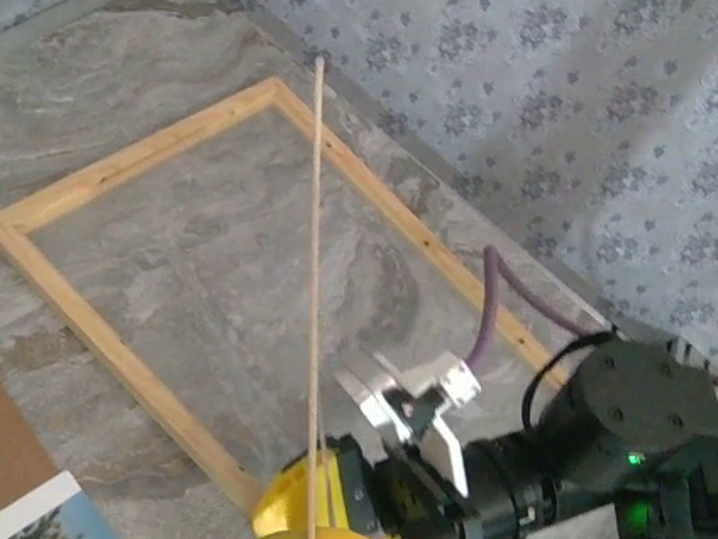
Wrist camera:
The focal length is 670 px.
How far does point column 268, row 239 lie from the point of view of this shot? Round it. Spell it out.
Fifty-eight centimetres.
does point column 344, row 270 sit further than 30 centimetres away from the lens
Yep.
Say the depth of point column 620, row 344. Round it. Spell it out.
Thirty-three centimetres.
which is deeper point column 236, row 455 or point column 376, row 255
Point column 376, row 255.
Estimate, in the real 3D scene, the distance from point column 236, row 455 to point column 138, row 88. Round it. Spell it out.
Thirty-five centimetres.
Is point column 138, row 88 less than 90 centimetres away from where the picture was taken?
Yep.
